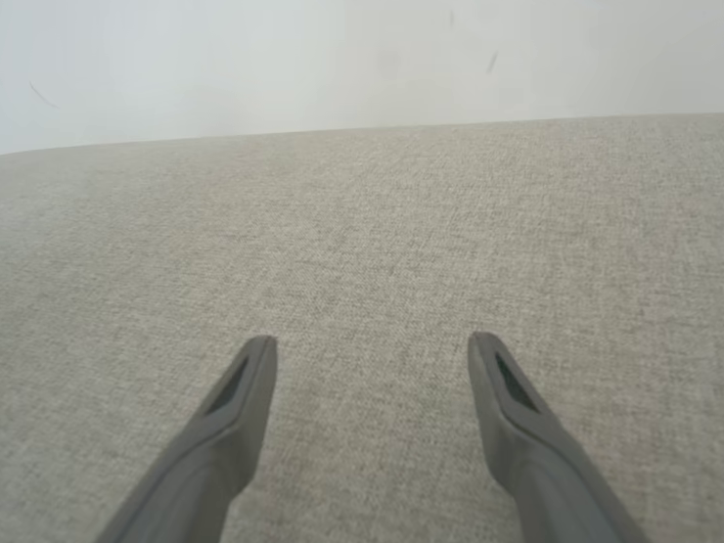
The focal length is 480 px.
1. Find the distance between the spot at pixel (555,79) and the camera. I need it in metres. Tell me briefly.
0.413 m.
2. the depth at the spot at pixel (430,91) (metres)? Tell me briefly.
Looks like 0.460 m.
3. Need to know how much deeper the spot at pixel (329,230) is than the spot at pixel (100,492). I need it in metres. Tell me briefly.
Approximately 0.076 m.
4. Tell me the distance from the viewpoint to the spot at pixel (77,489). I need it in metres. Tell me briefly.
Maybe 0.105 m.
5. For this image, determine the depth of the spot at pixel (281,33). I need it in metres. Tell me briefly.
Approximately 0.487 m.
